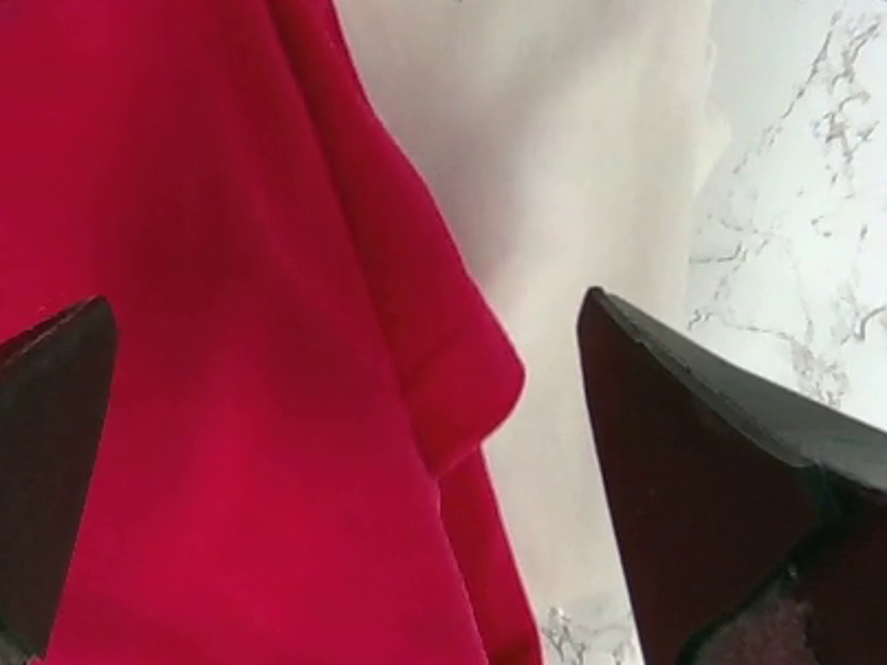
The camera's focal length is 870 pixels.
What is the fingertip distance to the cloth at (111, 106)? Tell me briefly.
The cloth at (111, 106) is located 6.6 centimetres from the end effector's fingertips.
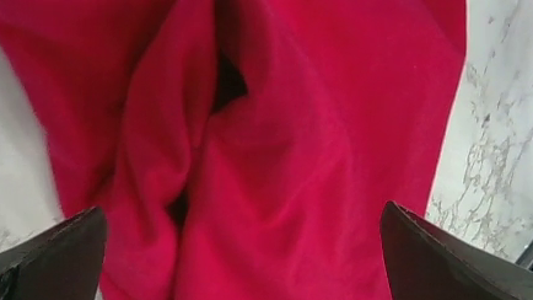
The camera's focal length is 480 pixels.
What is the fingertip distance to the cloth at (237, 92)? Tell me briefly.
The cloth at (237, 92) is located 4.3 centimetres from the end effector's fingertips.
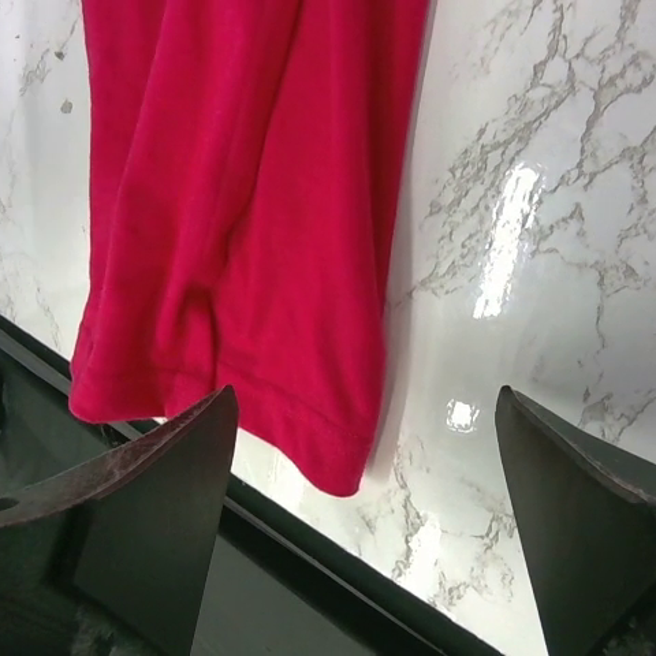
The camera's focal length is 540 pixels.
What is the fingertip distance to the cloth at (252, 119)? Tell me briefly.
The cloth at (252, 119) is located 10.7 centimetres from the end effector's fingertips.
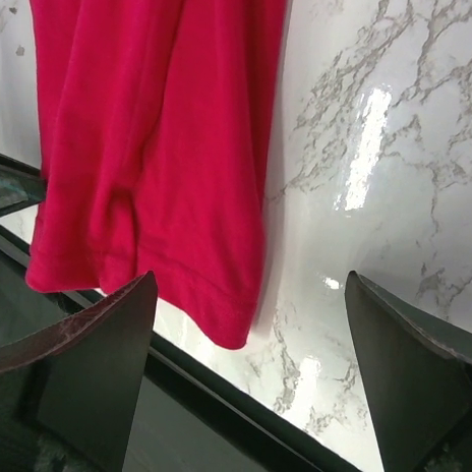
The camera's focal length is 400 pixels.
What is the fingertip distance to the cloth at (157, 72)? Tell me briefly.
The cloth at (157, 72) is located 10.4 centimetres from the end effector's fingertips.
